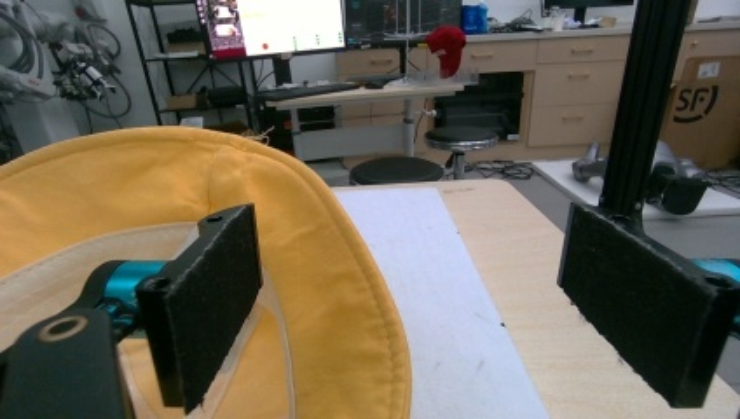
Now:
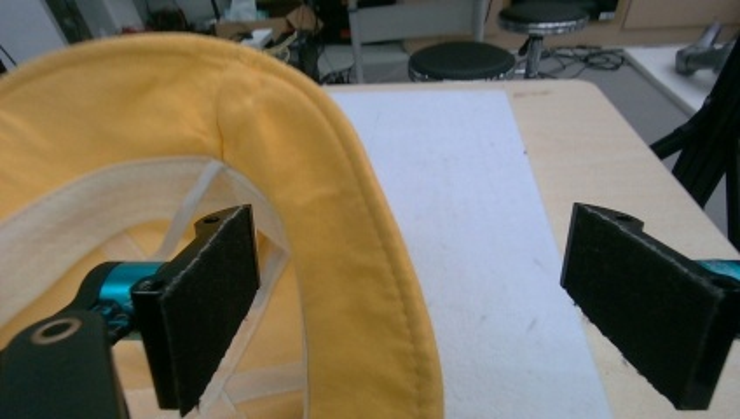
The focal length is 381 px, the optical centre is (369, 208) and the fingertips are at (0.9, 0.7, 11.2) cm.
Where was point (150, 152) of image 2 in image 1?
[141, 222]
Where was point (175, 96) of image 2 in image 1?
[170, 173]
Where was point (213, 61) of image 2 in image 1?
[206, 146]
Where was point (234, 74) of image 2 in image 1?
[224, 154]
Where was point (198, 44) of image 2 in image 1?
[195, 133]
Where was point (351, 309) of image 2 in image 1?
[330, 311]
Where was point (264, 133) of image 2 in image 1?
[250, 195]
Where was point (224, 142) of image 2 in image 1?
[212, 206]
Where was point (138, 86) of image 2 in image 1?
[139, 166]
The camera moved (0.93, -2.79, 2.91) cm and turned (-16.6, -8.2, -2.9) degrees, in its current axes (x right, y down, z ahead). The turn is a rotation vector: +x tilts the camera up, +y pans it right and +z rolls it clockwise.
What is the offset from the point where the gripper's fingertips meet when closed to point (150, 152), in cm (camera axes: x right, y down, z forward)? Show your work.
Match in image 1: (141, 222)
Lens distortion: small
Corrected for the turn = (141, 222) rotated by (16.6, 8.2, 2.9) degrees = (206, 102)
Shift in x = 206 - 150 = 56 px
Pixels from centre = 206 - 369 = -163 px
Depth = (focal length * move right - pixels from centre * move ahead) / shift = (381 * 0.93 - (-163) * 2.91) / 56 = (354.33 - (-474.33)) / 56 = 828.66 / 56 = 14.8 cm
Right of the camera = (x - centre x) * depth / focal length = (150 - 369) * 14.8 / 381 = -8.5 cm
Down from the camera = (y - centre y) * depth / focal length = (152 - 208) * 14.8 / 381 = -2.2 cm
Offset = (right, down, depth) - fingertips = (-8.5, -2.2, 14.8) - (0.9, 0.7, 11.2) = (-9.4, -2.9, 3.6) cm
Between the fingers? no
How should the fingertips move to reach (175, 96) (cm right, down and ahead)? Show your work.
Match in image 1: (170, 173)
Lens distortion: small
Corrected for the turn = (170, 173) rotated by (16.6, 8.2, 2.9) degrees = (228, 52)
Shift in x = 228 - 175 = 53 px
Pixels from centre = 228 - 369 = -141 px
Depth = (focal length * move right - pixels from centre * move ahead) / shift = (381 * 0.93 - (-141) * 2.91) / 53 = (354.33 - (-410.31)) / 53 = 764.64 / 53 = 14.4 cm
Right of the camera = (x - centre x) * depth / focal length = (175 - 369) * 14.4 / 381 = -7.3 cm
Down from the camera = (y - centre y) * depth / focal length = (96 - 208) * 14.4 / 381 = -4.2 cm
Offset = (right, down, depth) - fingertips = (-7.3, -4.2, 14.4) - (0.9, 0.7, 11.2) = (-8.2, -4.9, 3.2) cm
Between the fingers? no
